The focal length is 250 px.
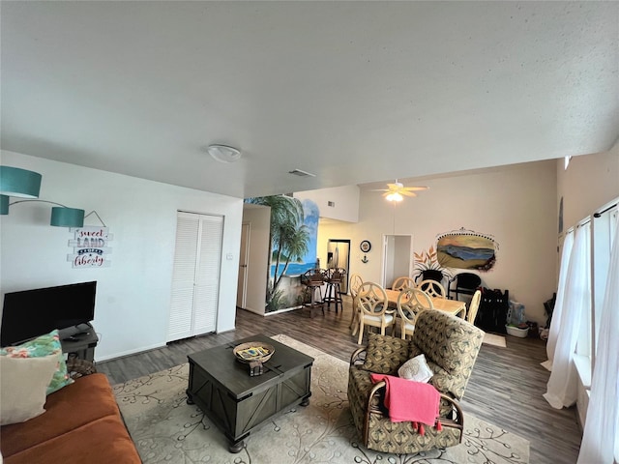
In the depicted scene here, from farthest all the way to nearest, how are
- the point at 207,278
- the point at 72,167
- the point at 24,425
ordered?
1. the point at 207,278
2. the point at 72,167
3. the point at 24,425

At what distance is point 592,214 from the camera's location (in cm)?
223

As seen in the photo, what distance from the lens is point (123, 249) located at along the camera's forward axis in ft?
11.0

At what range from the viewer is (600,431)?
1.56m

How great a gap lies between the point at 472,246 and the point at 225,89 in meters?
6.85

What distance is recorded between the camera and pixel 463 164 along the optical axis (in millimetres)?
2332

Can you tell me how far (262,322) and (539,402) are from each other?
437 centimetres

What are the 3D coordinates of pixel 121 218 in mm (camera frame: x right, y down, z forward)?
(-2525, -175, 3318)

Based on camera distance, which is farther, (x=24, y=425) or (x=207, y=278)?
(x=207, y=278)

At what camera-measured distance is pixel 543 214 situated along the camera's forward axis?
17.9ft

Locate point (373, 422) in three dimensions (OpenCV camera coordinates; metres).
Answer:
(0.50, 1.49, 1.93)

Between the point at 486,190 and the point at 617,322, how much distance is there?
5539 millimetres

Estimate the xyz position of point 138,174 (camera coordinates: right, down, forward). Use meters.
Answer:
(-2.25, -0.76, 3.25)

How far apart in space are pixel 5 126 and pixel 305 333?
4575 mm

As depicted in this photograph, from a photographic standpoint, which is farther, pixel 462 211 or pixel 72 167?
pixel 462 211

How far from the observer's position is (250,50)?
3.41 feet

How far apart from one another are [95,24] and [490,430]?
12.7 ft

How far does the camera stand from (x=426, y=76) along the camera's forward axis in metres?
1.15

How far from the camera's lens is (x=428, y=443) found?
1.93 metres

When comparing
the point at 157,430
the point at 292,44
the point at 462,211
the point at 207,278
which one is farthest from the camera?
the point at 462,211

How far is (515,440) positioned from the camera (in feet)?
7.19

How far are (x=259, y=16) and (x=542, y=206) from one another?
7.04 metres

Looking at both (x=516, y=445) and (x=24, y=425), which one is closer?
(x=24, y=425)
